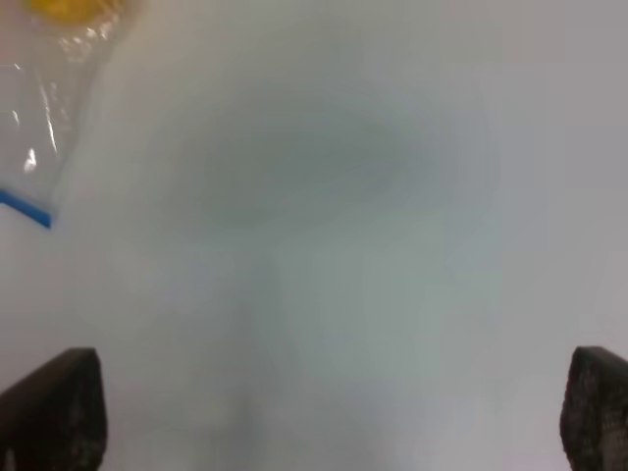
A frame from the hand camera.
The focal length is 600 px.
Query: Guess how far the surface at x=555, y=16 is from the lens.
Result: about 15.8 inches
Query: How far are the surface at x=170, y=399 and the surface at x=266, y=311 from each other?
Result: about 2.6 inches
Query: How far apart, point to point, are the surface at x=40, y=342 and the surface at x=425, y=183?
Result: about 9.2 inches
